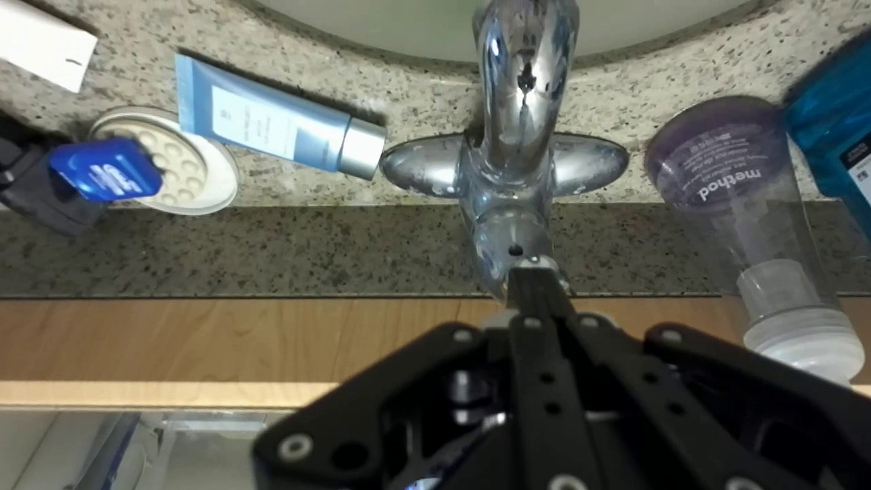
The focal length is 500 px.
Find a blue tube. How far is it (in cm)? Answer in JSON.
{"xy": [265, 118], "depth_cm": 28.4}
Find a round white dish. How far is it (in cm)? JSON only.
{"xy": [224, 181], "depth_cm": 34.1}
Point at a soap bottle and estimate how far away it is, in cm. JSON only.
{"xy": [737, 198], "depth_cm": 26.2}
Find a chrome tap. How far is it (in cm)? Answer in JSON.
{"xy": [514, 160], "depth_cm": 23.2}
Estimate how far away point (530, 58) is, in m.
0.194
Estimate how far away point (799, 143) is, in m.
0.270
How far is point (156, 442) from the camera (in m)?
2.050
